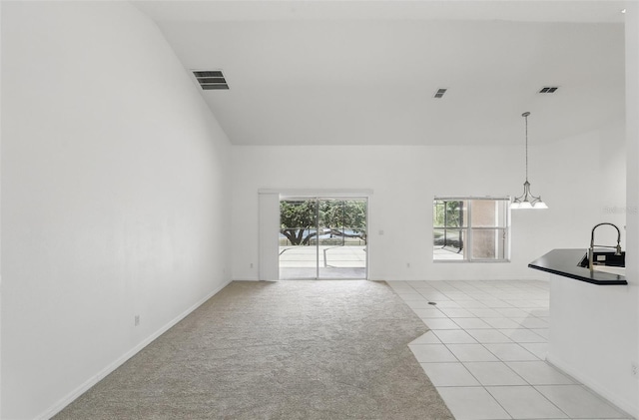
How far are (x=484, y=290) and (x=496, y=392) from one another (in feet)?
12.5

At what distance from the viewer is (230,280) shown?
6.63m

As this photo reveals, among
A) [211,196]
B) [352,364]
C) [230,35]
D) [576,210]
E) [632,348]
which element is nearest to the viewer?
[632,348]

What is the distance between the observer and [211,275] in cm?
549

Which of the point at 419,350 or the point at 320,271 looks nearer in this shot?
the point at 419,350

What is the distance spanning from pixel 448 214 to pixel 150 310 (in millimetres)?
5970

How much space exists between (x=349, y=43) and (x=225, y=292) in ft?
14.8

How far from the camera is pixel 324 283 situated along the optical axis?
253 inches

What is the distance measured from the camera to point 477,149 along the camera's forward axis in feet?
22.4

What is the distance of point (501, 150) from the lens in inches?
269

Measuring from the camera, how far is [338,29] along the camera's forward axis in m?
3.77

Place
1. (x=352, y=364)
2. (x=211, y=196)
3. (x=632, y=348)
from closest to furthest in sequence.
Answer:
(x=632, y=348) → (x=352, y=364) → (x=211, y=196)

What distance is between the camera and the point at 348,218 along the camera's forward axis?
6965 mm

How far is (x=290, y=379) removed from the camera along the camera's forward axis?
8.71 ft

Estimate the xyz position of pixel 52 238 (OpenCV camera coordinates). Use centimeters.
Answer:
(-186, 20, 220)

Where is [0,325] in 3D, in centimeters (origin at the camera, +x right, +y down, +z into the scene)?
(-186, 67, 184)

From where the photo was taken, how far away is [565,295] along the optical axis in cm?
285

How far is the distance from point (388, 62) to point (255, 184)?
371cm

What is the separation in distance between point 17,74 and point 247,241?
5.06 metres

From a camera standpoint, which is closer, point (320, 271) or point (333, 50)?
point (333, 50)

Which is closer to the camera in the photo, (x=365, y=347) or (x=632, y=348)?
(x=632, y=348)

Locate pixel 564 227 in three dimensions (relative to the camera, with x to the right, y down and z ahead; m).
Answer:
(5.18, 0.38, 6.68)

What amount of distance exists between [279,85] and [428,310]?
160 inches
